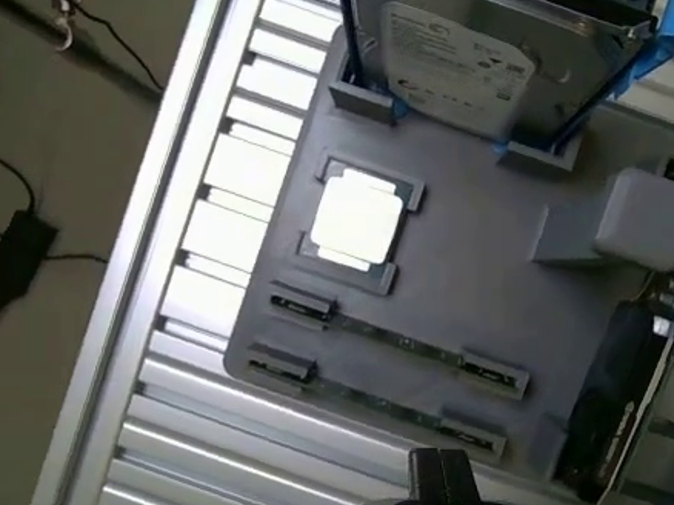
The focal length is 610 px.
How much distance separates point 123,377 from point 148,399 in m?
0.019

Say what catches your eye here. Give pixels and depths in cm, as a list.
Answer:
- upright expansion card (636, 371): 24.7 cm
- hard drive (491, 48): 22.0 cm
- grey holder tray (514, 280): 32.5 cm
- floor (68, 327): 128.6 cm
- ram (394, 339): 33.1 cm
- square processor (357, 219): 32.2 cm

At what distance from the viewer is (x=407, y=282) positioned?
33.1 centimetres

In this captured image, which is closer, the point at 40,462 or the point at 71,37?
the point at 71,37

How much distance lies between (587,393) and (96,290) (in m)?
1.169

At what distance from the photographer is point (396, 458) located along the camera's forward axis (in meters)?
0.337

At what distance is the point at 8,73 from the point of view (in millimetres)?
1317

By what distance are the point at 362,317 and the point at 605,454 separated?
143 mm

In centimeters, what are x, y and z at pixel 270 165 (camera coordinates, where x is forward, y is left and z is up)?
(35.1, 3.7, 4.8)

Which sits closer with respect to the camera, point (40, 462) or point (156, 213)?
point (156, 213)

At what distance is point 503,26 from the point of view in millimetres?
201

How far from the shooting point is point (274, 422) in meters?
0.347

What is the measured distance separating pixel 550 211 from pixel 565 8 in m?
0.153

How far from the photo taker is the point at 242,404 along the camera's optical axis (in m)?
0.350

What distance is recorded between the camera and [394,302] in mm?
332

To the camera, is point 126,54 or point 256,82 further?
point 126,54

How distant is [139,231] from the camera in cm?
35.8

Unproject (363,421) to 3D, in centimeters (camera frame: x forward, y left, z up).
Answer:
(33.6, -1.5, -9.5)
